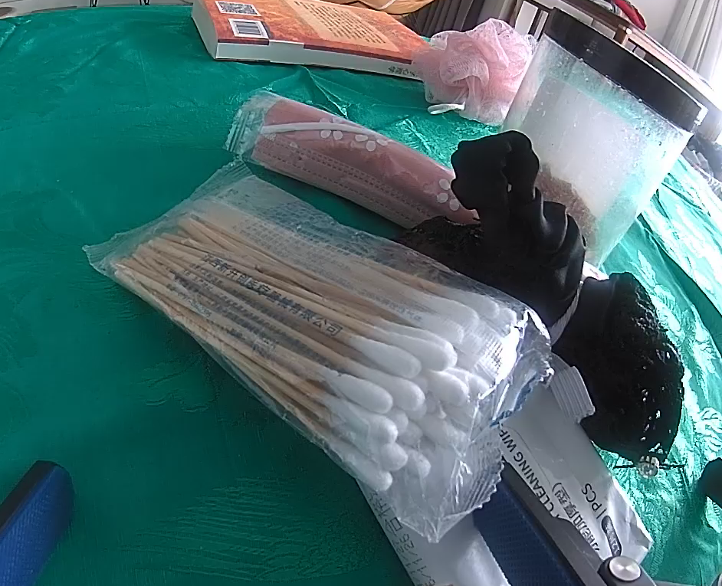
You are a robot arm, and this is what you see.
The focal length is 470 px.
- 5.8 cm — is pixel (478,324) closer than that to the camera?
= nope
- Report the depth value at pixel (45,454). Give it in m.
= 0.103
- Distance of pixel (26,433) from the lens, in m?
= 0.104
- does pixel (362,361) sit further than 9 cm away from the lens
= yep
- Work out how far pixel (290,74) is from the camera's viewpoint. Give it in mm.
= 326
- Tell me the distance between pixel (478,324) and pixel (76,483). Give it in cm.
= 11.5
